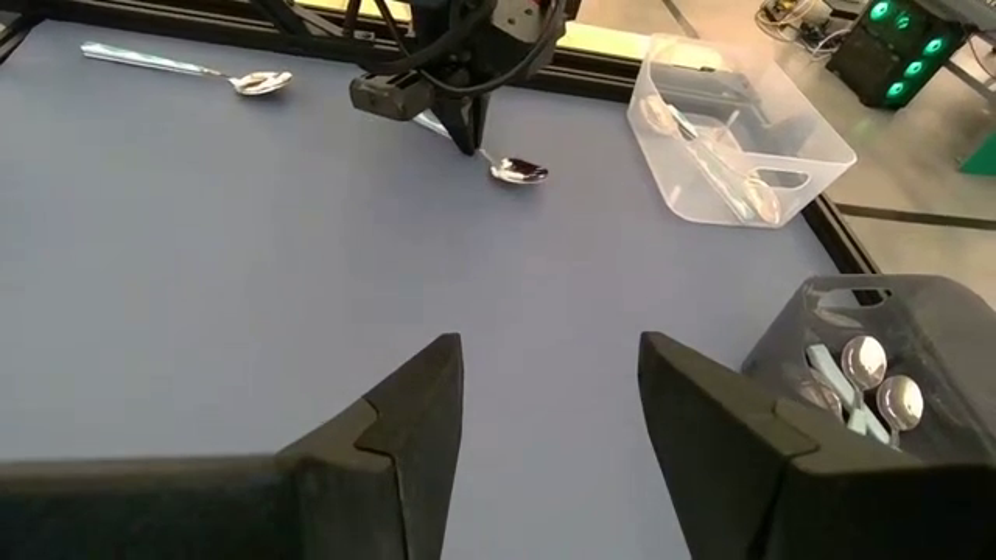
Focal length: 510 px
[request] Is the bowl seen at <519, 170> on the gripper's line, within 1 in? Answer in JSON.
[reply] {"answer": true}
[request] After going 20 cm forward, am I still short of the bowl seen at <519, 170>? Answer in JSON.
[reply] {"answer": true}
